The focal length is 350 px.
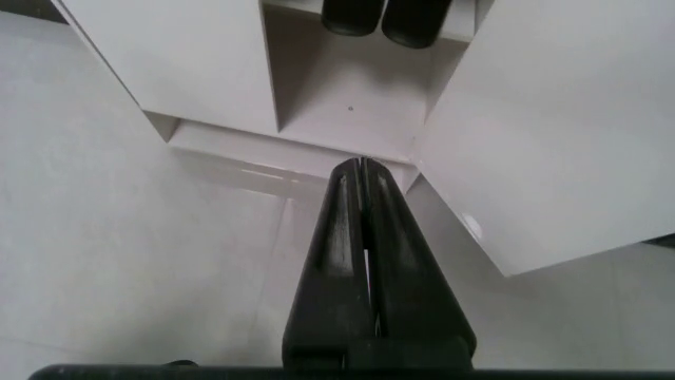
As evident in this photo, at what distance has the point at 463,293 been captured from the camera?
0.67m

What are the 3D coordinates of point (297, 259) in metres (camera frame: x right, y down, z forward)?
(-0.073, 0.136, 0.683)

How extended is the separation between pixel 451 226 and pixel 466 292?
0.14m

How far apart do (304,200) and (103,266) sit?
0.41 metres

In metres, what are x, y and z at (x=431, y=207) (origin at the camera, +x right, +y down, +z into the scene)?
(0.206, 0.036, 0.731)

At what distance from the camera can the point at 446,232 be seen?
2.351 ft

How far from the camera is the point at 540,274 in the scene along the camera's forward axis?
69.2 cm

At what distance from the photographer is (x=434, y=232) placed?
71.4 cm

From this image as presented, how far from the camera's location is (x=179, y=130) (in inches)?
30.27

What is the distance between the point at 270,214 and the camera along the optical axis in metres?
0.71

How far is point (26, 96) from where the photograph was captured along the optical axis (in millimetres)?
814

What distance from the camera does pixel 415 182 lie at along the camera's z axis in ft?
2.45

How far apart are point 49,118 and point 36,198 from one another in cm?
20.8
